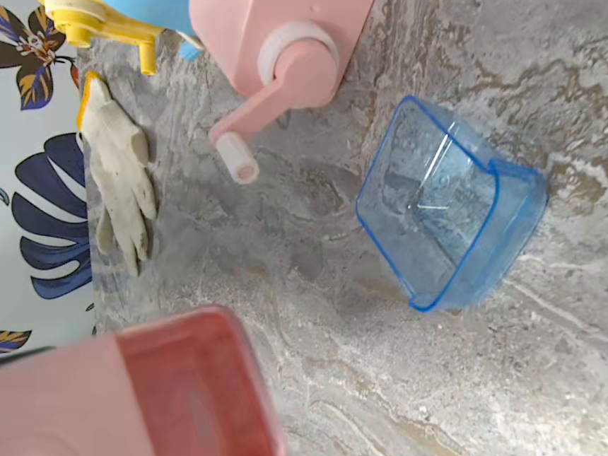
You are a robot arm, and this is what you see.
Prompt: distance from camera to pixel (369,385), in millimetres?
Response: It's roughly 226 mm from the lens.

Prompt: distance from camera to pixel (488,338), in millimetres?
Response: It's roughly 167 mm from the lens.

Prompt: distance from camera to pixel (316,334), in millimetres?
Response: It's roughly 263 mm from the lens.

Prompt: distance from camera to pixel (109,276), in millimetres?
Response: It's roughly 602 mm from the lens.

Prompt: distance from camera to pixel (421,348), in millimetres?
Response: It's roughly 196 mm from the lens.

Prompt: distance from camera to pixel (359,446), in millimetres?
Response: It's roughly 233 mm from the lens.

